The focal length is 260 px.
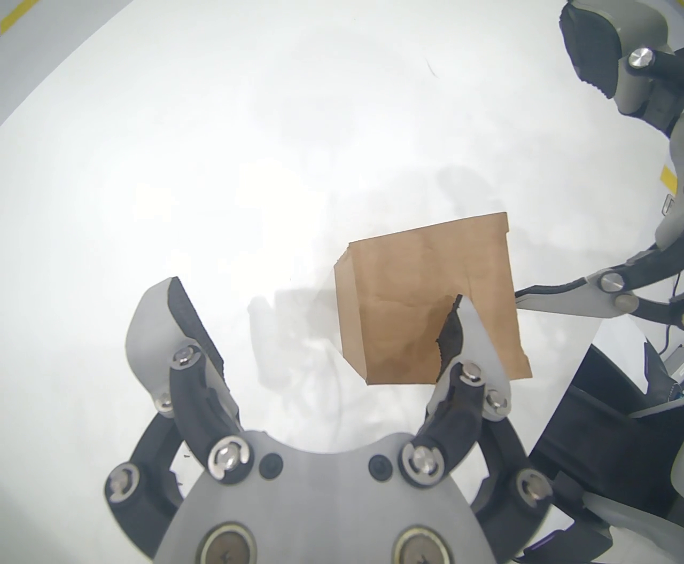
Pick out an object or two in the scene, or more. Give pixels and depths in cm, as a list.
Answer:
- carton (422, 283): 13.6 cm

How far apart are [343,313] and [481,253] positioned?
0.316 ft

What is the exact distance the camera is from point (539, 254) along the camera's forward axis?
0.25 m

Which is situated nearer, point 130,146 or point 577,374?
point 130,146

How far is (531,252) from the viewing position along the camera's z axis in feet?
0.81

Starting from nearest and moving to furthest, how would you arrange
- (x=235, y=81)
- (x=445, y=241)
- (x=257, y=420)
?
(x=445, y=241)
(x=257, y=420)
(x=235, y=81)

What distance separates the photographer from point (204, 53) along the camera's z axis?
0.757ft

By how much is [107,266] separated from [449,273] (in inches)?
10.18

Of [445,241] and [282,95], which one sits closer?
[445,241]

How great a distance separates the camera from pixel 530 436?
231 mm

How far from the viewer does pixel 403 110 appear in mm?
247

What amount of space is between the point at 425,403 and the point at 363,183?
0.21 meters

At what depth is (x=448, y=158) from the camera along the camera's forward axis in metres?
0.25

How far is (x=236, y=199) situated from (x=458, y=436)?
22.5cm

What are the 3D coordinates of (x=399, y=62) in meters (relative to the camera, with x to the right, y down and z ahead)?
(0.075, -0.231, 0.252)

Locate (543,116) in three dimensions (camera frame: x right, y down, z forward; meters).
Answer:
(0.242, -0.190, 0.265)

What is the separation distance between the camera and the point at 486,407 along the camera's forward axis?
0.08 meters

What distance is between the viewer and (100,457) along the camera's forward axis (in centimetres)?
19.1
